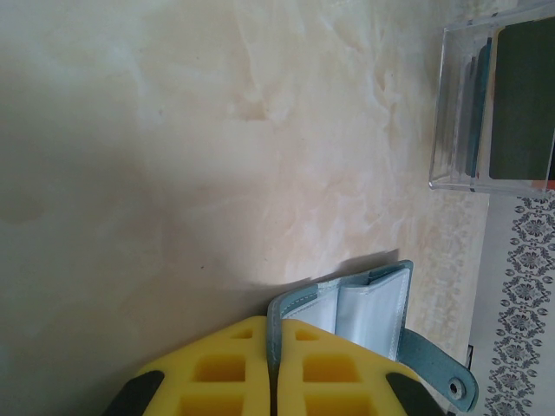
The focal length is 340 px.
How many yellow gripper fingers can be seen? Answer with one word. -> Two
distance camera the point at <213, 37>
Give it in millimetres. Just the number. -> 74
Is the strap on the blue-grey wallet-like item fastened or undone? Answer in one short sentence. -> The strap is undone and sticking out to the side.
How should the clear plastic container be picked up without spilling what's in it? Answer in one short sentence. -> Grip it gently by its sides and keep it level.
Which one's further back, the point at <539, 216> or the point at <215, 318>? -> point at <539, 216>
